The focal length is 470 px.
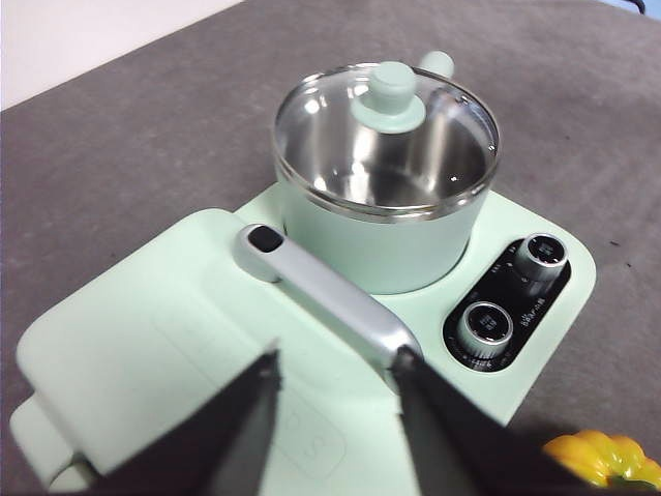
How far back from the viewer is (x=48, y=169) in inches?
20.04

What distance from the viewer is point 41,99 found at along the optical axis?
23.10 inches

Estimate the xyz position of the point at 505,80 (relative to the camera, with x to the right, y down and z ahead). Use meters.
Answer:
(0.233, -0.224, 0.626)

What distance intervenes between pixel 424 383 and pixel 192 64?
0.643 metres

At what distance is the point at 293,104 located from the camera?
32.5cm

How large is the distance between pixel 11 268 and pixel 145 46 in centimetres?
38.7

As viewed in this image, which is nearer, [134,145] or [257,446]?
[257,446]

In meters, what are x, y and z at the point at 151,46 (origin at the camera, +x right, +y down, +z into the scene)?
(-0.251, -0.284, 0.669)

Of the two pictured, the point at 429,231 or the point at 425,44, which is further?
the point at 425,44

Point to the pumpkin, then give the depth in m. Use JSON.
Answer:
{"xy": [604, 460], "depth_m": 0.284}

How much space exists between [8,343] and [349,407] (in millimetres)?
296

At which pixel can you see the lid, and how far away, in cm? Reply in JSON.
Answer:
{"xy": [388, 133], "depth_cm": 30.8}

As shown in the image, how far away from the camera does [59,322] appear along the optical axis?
0.971 feet

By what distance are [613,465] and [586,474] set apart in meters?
0.021

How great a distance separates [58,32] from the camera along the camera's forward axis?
0.574 meters

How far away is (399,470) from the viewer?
0.784 feet

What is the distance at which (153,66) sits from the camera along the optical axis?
636 mm

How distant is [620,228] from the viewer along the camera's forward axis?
0.465m

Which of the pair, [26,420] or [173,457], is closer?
[173,457]
